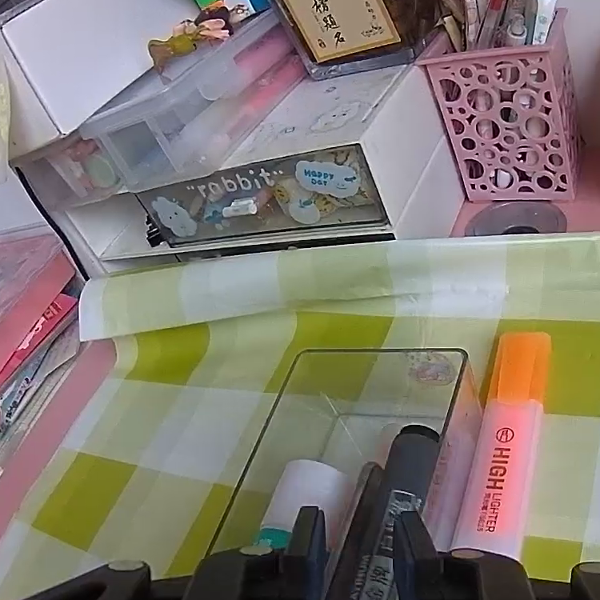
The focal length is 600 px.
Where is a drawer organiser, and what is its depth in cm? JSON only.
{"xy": [254, 190], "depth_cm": 27.9}
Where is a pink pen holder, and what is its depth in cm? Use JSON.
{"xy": [510, 126], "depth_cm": 29.4}
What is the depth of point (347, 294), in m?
0.295
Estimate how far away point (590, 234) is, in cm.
25.8
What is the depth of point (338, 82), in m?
0.302
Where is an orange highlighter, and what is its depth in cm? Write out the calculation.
Pixel: (510, 438)
Opposite edges: (479, 437), (538, 448)
Size in pixels = sqrt((538 - 479)^2 + (448 - 437)^2) = 60 px
Actual size: about 2.3 cm
Distance from the camera = focal length * actual size / size in pixels = 600 * 2.3 / 60 = 23.0 cm
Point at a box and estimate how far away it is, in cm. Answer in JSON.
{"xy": [374, 354], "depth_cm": 28.9}
